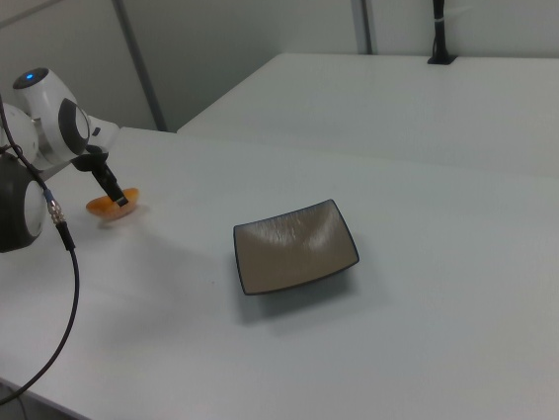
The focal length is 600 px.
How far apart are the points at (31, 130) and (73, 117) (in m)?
0.234
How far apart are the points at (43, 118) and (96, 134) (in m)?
0.135
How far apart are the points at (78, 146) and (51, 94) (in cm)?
10.6
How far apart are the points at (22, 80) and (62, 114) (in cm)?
10.5
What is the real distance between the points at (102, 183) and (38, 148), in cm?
37.1
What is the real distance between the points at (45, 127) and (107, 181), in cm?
21.9
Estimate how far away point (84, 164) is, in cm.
122.8
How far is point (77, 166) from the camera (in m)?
1.236
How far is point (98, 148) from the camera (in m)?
1.175
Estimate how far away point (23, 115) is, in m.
0.852
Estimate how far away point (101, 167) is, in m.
1.251
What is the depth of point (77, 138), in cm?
107.4
